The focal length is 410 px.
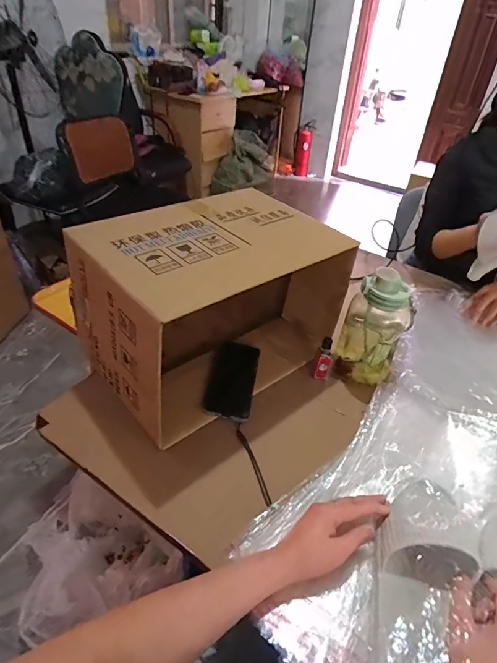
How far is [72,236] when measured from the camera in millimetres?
588

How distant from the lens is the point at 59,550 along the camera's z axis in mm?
1040

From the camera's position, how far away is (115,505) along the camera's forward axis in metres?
1.160

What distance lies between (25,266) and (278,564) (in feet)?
6.373

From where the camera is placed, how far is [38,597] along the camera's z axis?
97.2 centimetres

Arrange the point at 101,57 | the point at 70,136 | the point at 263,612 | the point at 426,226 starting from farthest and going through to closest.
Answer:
the point at 101,57 > the point at 70,136 > the point at 426,226 > the point at 263,612

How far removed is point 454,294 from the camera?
0.998 meters

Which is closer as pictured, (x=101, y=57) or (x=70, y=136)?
(x=70, y=136)

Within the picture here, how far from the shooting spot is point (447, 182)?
1094mm

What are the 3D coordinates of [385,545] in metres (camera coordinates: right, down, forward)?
(0.162, 0.253, 0.482)

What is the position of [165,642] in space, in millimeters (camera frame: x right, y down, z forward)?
(-82, 307, 402)

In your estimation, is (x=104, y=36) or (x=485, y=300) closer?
(x=485, y=300)

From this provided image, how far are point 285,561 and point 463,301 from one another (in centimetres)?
77.9

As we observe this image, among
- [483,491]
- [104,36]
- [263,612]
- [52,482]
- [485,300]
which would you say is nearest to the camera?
[263,612]

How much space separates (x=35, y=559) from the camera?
3.482ft

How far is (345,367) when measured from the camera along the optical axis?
2.534 feet

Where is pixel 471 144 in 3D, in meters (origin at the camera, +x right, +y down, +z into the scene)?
(0.569, -0.477, 1.039)

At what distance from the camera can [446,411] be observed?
2.108ft

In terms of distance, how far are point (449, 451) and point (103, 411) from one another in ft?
1.793

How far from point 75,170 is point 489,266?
1613 mm

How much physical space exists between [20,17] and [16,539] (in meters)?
1.864

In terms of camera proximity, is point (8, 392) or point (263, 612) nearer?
point (263, 612)

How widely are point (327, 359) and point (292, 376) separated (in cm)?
7.2
